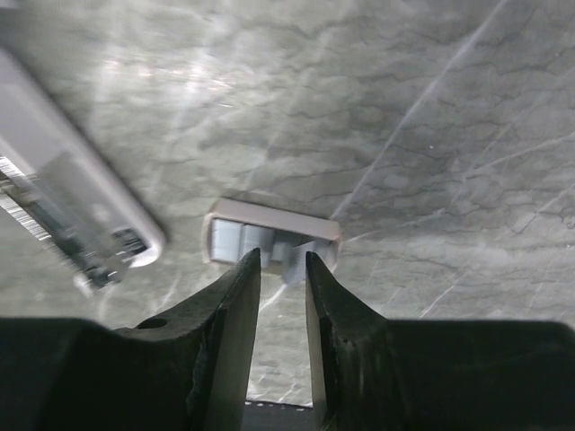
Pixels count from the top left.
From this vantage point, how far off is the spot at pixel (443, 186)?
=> 0.146 m
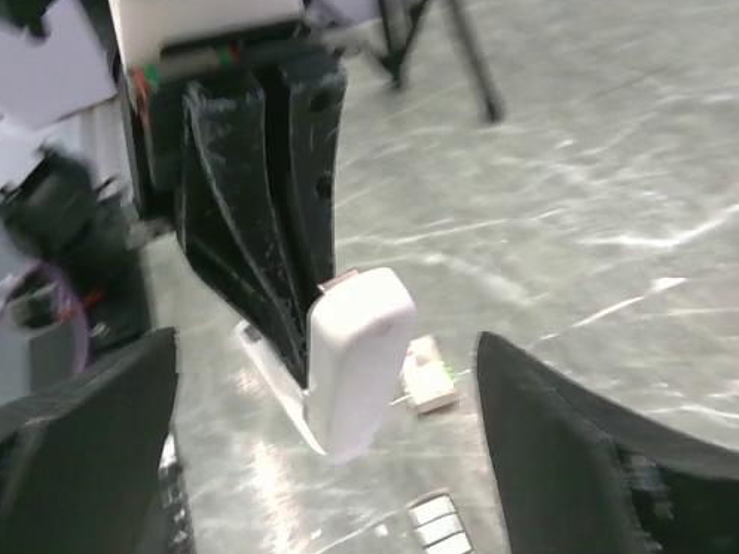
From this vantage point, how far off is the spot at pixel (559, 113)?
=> 0.606 m
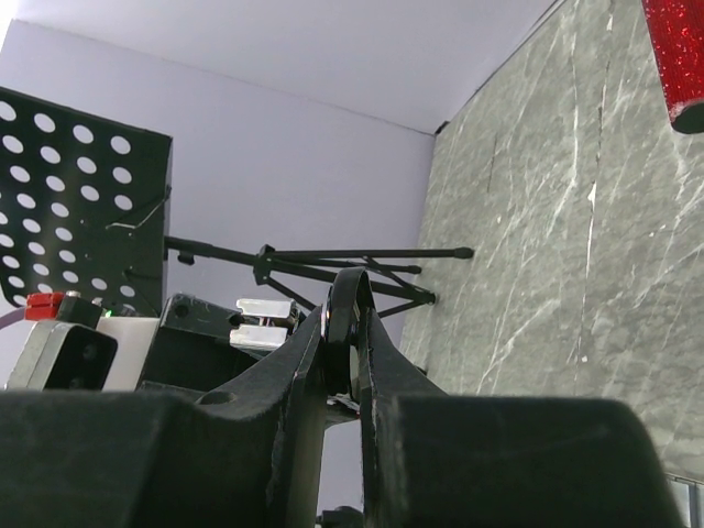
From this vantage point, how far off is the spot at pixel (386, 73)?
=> 0.836 m
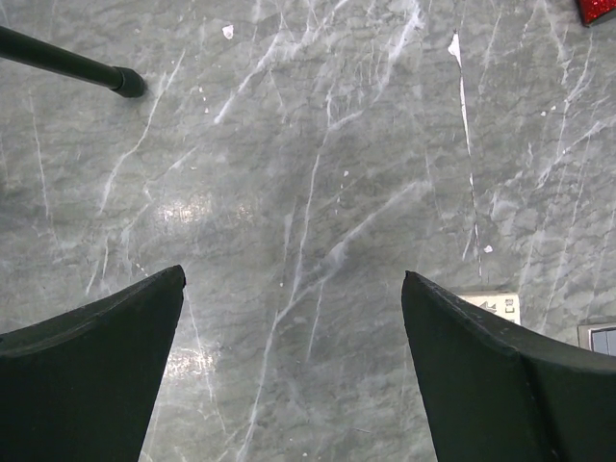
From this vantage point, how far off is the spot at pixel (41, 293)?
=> 0.256 m
